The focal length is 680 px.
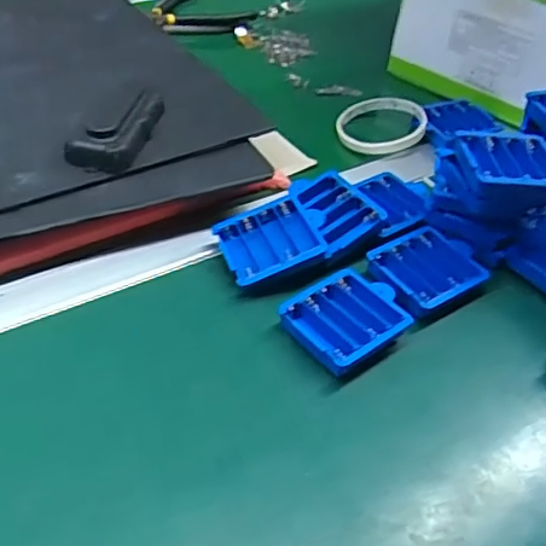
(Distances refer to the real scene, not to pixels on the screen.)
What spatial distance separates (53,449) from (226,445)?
0.10m

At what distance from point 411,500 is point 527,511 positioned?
63mm

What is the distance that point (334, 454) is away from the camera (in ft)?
1.38

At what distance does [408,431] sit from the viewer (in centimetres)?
43.4

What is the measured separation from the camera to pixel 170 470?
401 millimetres

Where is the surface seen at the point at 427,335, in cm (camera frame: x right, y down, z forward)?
(10.9, 4.4, 48.5)

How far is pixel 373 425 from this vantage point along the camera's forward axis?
43.6 cm

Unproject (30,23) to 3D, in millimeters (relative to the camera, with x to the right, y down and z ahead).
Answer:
(-231, -238, 633)

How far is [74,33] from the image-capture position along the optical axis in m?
0.62

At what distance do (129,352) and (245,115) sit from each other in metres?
0.22

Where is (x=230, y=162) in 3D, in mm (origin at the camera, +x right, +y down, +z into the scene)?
(-35, -89, 542)

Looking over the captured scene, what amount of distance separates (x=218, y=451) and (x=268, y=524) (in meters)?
0.06

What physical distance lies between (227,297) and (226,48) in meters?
0.40

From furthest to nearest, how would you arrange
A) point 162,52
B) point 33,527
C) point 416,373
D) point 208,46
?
point 208,46, point 162,52, point 416,373, point 33,527

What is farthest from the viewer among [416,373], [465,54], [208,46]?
[208,46]

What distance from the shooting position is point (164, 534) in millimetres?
371

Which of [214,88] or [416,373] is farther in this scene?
[214,88]

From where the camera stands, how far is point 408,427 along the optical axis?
437 mm

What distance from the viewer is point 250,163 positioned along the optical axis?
0.54m

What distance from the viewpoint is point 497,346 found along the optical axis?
482 mm

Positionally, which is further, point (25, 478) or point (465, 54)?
point (465, 54)

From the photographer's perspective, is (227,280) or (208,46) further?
(208,46)

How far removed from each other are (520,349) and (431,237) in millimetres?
108
